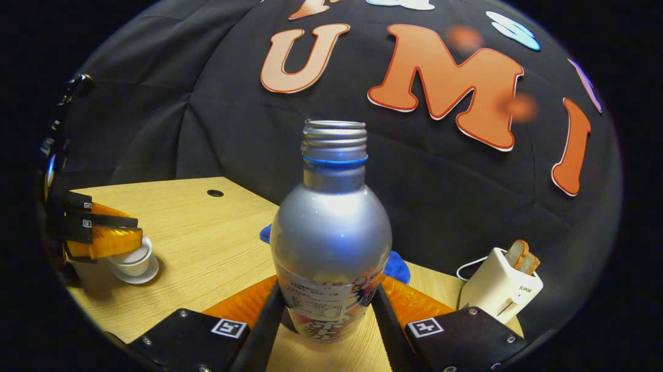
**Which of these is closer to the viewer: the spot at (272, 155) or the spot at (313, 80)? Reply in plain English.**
The closer one is the spot at (313, 80).

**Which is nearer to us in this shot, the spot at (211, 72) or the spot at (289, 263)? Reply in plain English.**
Looks like the spot at (289, 263).

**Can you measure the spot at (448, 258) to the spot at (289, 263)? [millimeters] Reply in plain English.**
Estimated: 406 millimetres.

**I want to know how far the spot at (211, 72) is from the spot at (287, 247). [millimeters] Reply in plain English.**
Just about 706 millimetres.

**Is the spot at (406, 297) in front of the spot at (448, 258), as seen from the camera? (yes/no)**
yes

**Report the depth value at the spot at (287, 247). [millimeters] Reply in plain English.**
Estimated at 75 millimetres.

